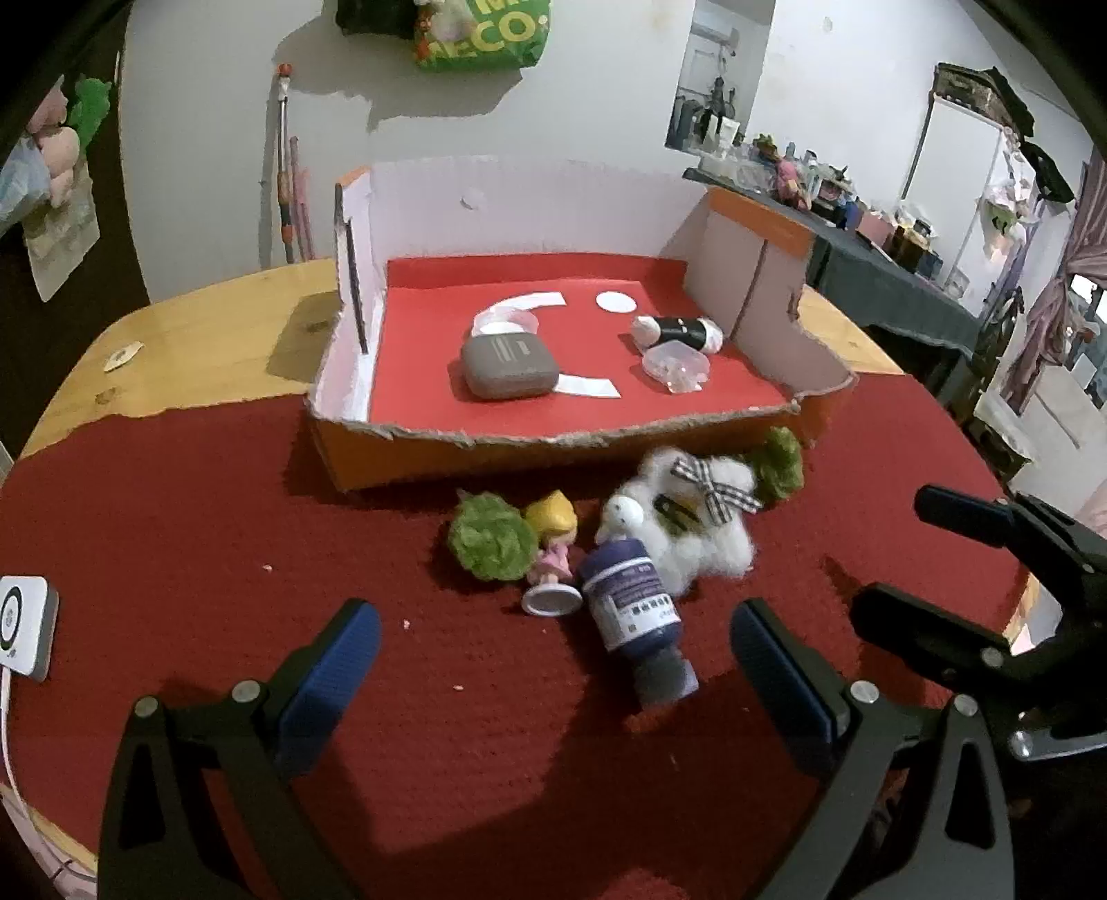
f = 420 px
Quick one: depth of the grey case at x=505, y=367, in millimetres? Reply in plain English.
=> The grey case at x=505, y=367 lies at roughly 208 millimetres from the camera.
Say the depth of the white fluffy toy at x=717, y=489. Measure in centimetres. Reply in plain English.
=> The camera sees the white fluffy toy at x=717, y=489 at a depth of 15.2 centimetres.
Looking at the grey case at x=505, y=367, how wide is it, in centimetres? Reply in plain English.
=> A gripper closing on the grey case at x=505, y=367 needs an opening of about 4.9 centimetres.
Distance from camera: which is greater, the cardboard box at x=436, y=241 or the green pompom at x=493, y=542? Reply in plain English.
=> Ranking the cardboard box at x=436, y=241 and the green pompom at x=493, y=542 by depth, the farther comes out as the cardboard box.
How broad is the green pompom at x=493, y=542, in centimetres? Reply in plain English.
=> The green pompom at x=493, y=542 has a width of 3.2 centimetres.
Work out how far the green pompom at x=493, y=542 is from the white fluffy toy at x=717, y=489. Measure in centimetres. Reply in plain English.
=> The distance separating the green pompom at x=493, y=542 and the white fluffy toy at x=717, y=489 is roughly 8.5 centimetres.
